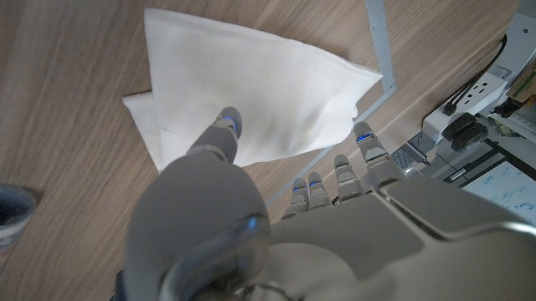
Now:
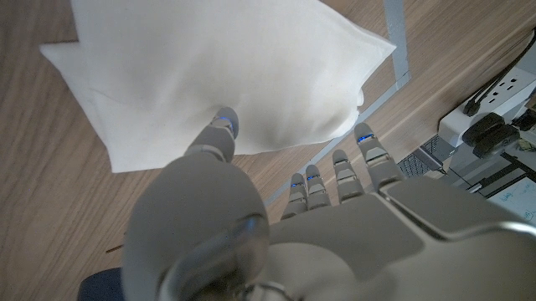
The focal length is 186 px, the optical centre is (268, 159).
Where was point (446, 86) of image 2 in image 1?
[428, 91]
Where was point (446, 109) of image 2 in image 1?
[429, 108]
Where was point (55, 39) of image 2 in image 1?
[130, 91]
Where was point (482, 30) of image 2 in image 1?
[456, 47]
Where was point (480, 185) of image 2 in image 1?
[464, 169]
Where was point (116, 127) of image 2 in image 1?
[169, 150]
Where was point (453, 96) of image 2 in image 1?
[435, 98]
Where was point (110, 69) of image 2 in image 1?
[169, 110]
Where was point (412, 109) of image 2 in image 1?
[399, 112]
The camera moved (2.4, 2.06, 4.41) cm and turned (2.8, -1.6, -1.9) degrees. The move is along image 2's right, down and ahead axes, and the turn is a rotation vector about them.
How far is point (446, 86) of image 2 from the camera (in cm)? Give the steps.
Same point in image 1: (428, 91)
Lens distortion: small, but non-square pixels can throw off triangulation
Depth by eye ~ 31.6 cm
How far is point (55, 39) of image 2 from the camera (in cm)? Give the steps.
Same point in image 1: (130, 91)
Lens distortion: small, but non-square pixels can throw off triangulation
Depth by eye ~ 11.5 cm
